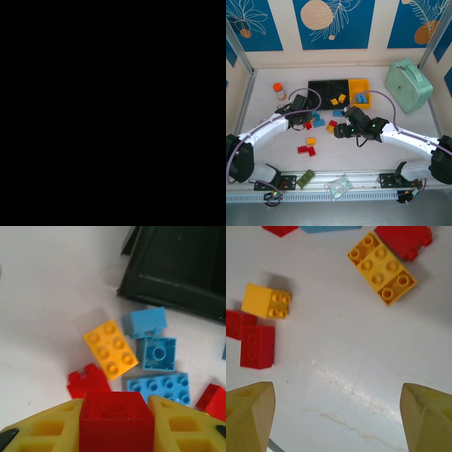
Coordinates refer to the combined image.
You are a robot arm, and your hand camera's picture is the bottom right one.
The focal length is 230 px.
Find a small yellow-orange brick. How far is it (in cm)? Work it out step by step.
Position in the image: (266, 301)
Edge pixels: (243, 298), (288, 307)
Size in pixels = √((288 − 243)² + (307 − 298)²) = 46 px
Real size ≈ 4.9 cm
Depth = focal length × real size / size in pixels = 230 × 4.9 / 46 = 24.5 cm
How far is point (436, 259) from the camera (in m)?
0.195
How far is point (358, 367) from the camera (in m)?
0.222
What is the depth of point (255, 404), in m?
0.074
